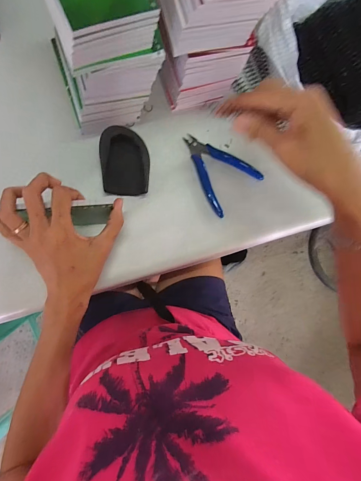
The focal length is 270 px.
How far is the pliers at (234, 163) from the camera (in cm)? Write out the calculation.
Edge pixels: (187, 134), (222, 218)
True size across the line of sight ~ 13.3 cm
Size in the image = sqrt((222 - 187)**2 + (218 - 134)**2) = 91 px
Depth = focal length * true size / size in the image = 270 * 13.3 / 91 = 39.5 cm
